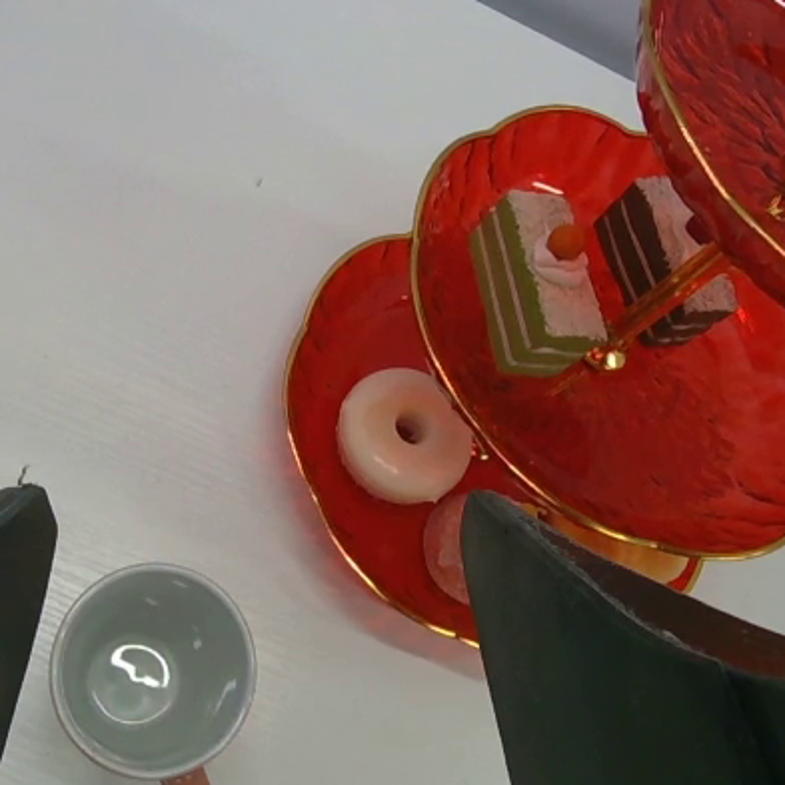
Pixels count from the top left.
Question: Ranking the objects by how close they appear to the image's bottom edge, closest first, does the pale doughnut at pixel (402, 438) rank above the green layered cake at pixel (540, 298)?
Answer: yes

Question: Were this image turned on its side counterclockwise, would the green layered cake be shown below or above the pale doughnut?
Answer: above

Question: If the pale doughnut were moved halfway toward the green layered cake, would it then be left of the green layered cake in the camera's view?
Answer: yes

Question: Which is safer from a crop that removes the top part of the photo, the green layered cake or the pale doughnut?
Answer: the pale doughnut

